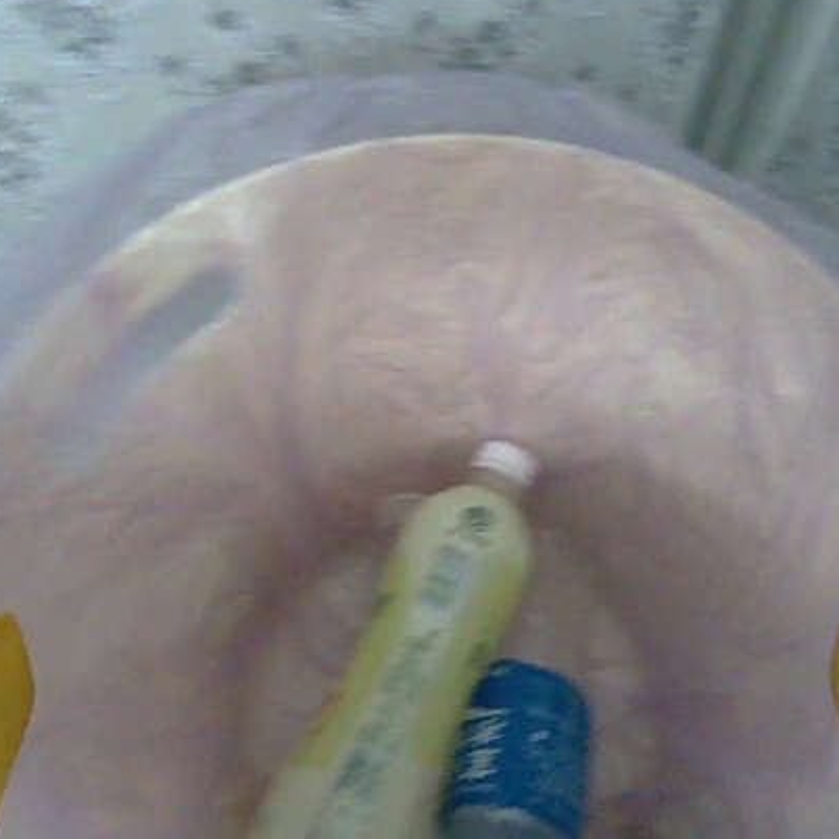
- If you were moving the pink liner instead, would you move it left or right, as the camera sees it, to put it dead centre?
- left
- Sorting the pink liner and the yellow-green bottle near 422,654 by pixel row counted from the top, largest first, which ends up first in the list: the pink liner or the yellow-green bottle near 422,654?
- the yellow-green bottle
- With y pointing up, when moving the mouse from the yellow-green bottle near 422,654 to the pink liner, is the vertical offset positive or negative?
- positive
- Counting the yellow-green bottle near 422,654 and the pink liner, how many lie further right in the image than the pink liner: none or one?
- none
